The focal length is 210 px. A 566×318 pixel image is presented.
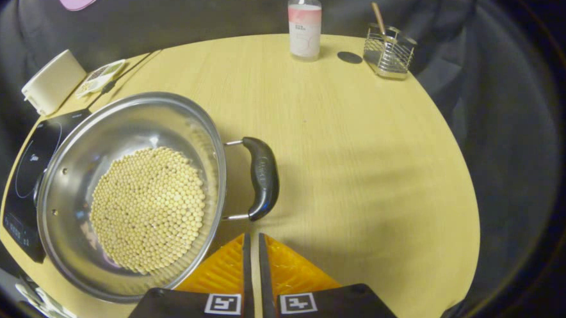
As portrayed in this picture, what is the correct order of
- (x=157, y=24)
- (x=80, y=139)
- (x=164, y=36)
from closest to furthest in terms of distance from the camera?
(x=80, y=139), (x=157, y=24), (x=164, y=36)

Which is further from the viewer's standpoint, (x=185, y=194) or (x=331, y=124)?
(x=331, y=124)

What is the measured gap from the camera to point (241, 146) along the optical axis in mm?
259

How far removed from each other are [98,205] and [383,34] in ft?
1.952

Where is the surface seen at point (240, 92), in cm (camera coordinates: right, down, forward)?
(-6.8, -12.5, 31.6)

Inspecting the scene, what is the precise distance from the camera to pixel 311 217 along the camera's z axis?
0.210m

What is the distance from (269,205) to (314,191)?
3.62 inches

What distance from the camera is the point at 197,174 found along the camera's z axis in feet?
0.746

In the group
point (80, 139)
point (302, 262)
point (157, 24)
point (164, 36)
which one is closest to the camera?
point (302, 262)

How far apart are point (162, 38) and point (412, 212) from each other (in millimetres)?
699

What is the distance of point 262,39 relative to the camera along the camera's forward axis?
0.431 metres

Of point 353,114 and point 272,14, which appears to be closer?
point 353,114

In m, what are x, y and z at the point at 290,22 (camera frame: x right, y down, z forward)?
(0.025, -0.284, 0.299)

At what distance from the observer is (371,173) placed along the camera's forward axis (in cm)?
23.8

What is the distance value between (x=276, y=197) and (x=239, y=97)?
22.5 centimetres

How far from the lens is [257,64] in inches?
14.32

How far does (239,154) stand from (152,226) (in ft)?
0.492

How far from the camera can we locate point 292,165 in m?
0.245

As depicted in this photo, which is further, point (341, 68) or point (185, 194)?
point (341, 68)

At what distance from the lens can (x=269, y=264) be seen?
0.334 feet

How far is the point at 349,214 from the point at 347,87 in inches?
9.31

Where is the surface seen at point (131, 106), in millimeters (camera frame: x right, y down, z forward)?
(-192, -77, 203)

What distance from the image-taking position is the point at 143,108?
20.7 cm
